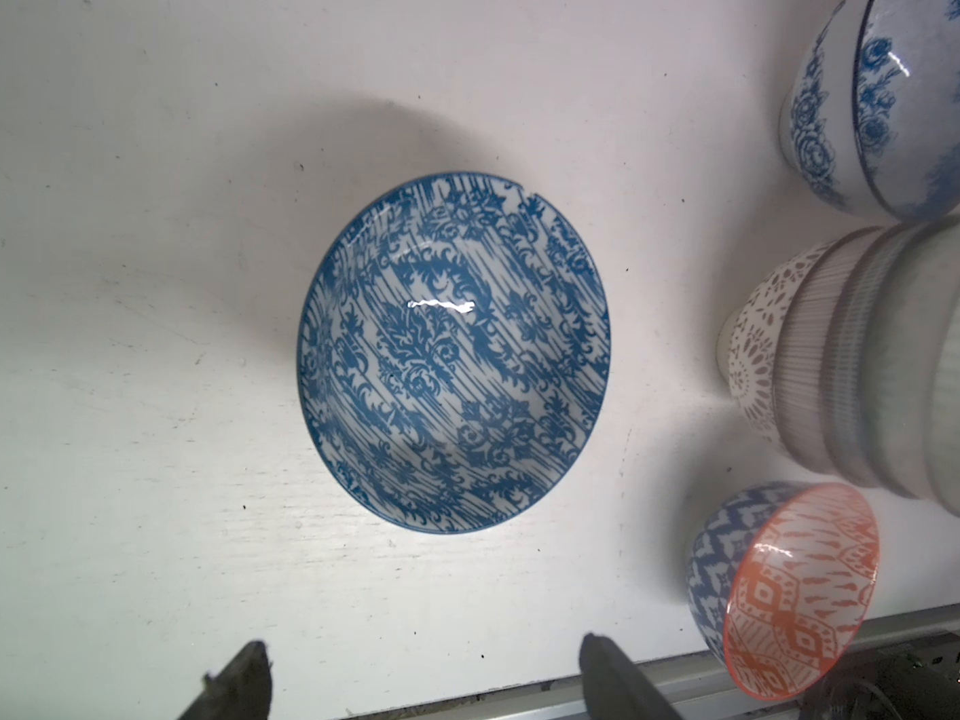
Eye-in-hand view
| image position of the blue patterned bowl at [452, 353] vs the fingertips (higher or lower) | Higher |
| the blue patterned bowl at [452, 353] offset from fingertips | Right: 9 millimeters; up: 13 millimeters; forward: 133 millimeters |
